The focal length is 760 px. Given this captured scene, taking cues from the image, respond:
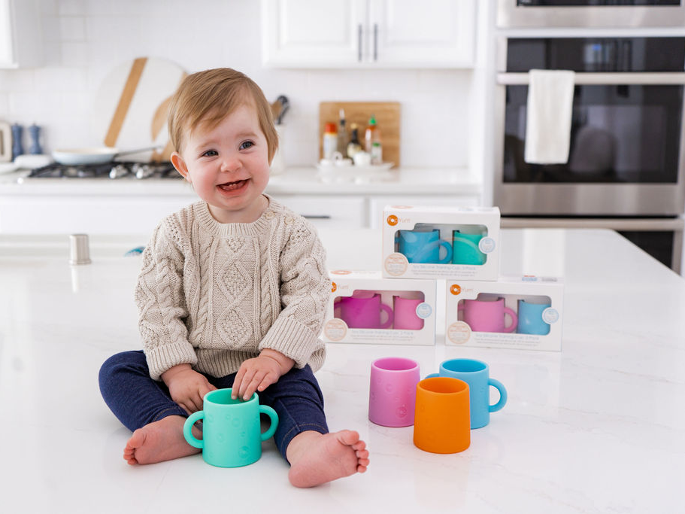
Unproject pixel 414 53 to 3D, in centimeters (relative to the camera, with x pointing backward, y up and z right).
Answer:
(-310, 84, 30)

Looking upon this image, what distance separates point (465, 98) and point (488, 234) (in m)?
2.33

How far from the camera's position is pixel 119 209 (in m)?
2.99

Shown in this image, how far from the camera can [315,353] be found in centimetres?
115

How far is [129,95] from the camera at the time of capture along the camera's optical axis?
3532 millimetres

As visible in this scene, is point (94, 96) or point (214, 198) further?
point (94, 96)

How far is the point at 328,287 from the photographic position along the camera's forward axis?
1.17 meters

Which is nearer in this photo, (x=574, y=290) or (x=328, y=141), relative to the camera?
(x=574, y=290)

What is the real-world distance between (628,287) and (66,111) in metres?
2.84

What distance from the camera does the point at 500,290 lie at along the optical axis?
133 cm

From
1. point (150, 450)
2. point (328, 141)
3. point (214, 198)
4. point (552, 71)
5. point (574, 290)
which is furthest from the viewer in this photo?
point (328, 141)

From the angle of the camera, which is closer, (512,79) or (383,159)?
(512,79)

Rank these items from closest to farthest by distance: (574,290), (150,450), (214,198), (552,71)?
1. (150,450)
2. (214,198)
3. (574,290)
4. (552,71)

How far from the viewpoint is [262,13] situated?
10.7ft

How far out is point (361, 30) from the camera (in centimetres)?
308

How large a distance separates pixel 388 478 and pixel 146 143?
2970 millimetres

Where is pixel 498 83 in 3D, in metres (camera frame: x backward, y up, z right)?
(-2.87, 0.66, 0.59)

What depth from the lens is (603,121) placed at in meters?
2.90

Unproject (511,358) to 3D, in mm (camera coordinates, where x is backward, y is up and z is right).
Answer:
(-1286, -172, 287)

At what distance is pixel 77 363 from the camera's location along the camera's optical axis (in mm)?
1239

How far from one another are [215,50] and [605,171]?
183cm

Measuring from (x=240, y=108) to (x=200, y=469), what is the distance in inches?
19.4

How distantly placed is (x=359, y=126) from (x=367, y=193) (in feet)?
2.34
